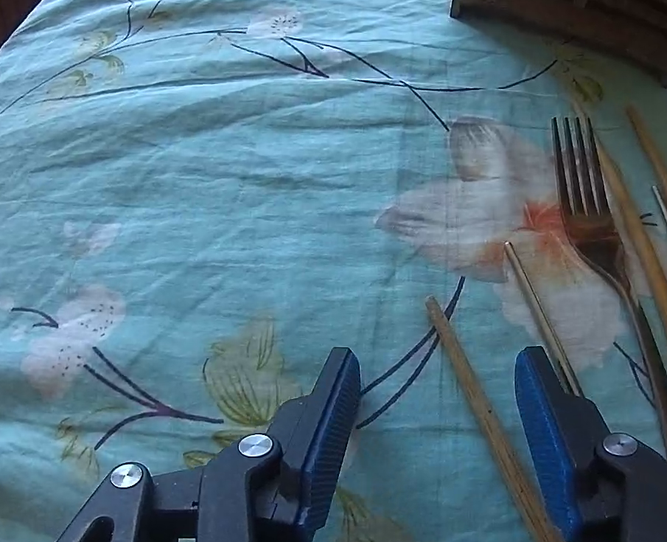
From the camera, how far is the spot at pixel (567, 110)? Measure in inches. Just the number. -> 7.9
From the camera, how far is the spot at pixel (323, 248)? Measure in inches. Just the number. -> 6.5
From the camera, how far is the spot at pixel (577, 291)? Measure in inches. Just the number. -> 6.1
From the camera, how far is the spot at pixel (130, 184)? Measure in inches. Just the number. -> 7.1
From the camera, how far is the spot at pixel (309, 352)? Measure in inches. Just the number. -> 5.8
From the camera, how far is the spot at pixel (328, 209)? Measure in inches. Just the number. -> 6.8
